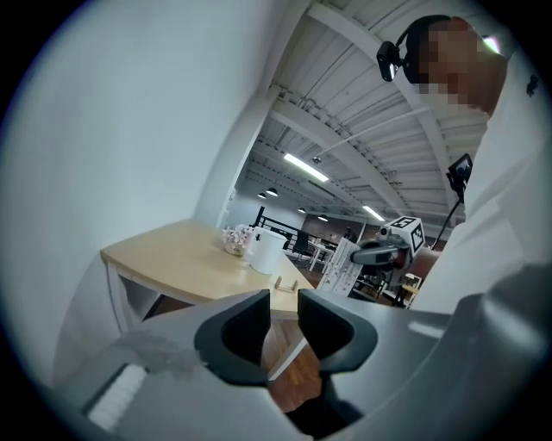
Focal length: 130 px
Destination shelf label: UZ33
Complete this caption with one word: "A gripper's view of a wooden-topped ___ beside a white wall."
table
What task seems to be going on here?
Handling items at a table
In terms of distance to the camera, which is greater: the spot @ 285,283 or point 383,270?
the spot @ 285,283
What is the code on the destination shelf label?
UZ33
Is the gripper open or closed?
The gripper is open, with a gap between its two black jaws.
